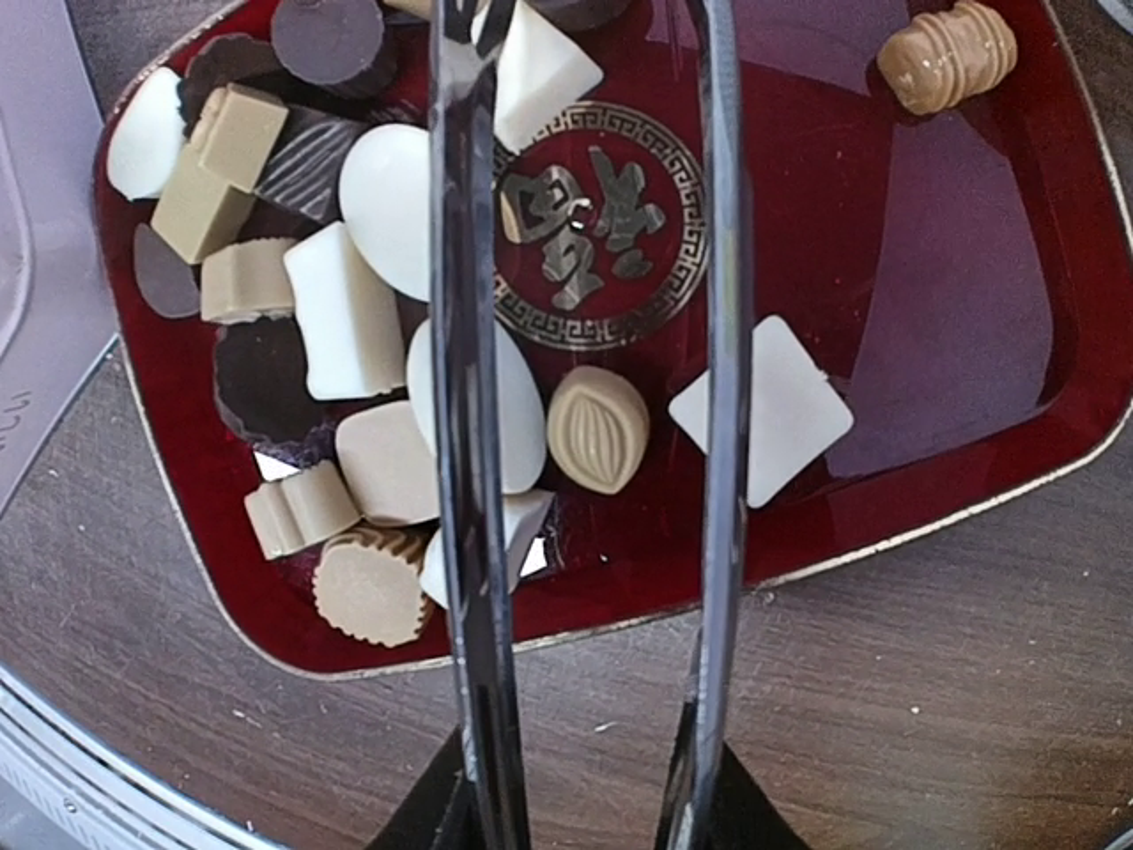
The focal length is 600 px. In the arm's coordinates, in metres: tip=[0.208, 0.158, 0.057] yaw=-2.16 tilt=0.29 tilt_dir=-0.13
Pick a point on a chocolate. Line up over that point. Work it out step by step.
Chocolate: pixel (331, 43)
Going straight down, the gripper lands at: (611, 613)
Error right in the image ~ -0.055 m
Error up in the image ~ 0.134 m
Image right, in the arm's axes = (cos(yaw), sin(yaw)) = (cos(-2.16), sin(-2.16)) = (-0.556, -0.831)
Image up, in the arm's axes = (-sin(yaw), cos(yaw)) = (0.831, -0.556)
Move = error right * image right + error up * image up = -0.055 * (-0.556, -0.831) + 0.134 * (0.831, -0.556) = (0.142, -0.029) m
New position = tip + move = (0.208, 0.158) + (0.142, -0.029) = (0.350, 0.129) m
Distance to move = sqrt(0.142**2 + (-0.029)**2) = 0.145 m
Lined up before the move (within 0.02 m)? 0.145 >= 0.02, so no
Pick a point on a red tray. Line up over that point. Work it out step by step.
Red tray: pixel (942, 255)
Going straight down, the gripper lands at: (611, 613)
Error right in the image ~ 0.078 m
Error up in the image ~ 0.086 m
Image right, in the arm's axes = (cos(yaw), sin(yaw)) = (cos(-2.16), sin(-2.16)) = (-0.556, -0.831)
Image up, in the arm's axes = (-sin(yaw), cos(yaw)) = (0.831, -0.556)
Move = error right * image right + error up * image up = 0.078 * (-0.556, -0.831) + 0.086 * (0.831, -0.556) = (0.028, -0.113) m
New position = tip + move = (0.208, 0.158) + (0.028, -0.113) = (0.236, 0.045) m
Distance to move = sqrt(0.028**2 + (-0.113)**2) = 0.116 m
Lined up before the move (within 0.02 m)? 0.116 >= 0.02, so no
